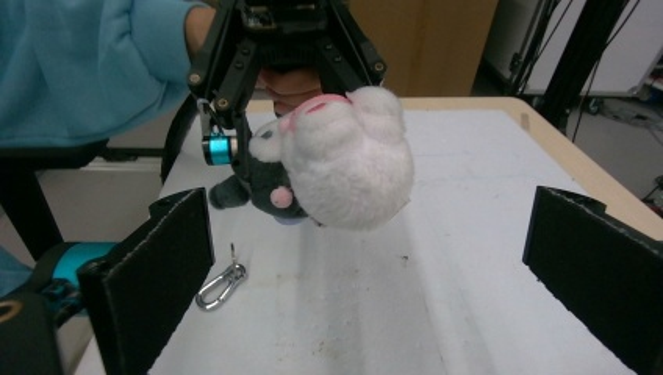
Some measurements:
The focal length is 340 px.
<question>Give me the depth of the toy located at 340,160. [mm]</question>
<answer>~117 millimetres</answer>
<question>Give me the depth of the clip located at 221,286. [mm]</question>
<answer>~293 millimetres</answer>
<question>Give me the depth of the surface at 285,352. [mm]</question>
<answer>~252 millimetres</answer>
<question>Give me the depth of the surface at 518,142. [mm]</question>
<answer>~494 millimetres</answer>
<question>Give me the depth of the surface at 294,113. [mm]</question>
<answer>~138 millimetres</answer>
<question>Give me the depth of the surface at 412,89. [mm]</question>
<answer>~1964 millimetres</answer>
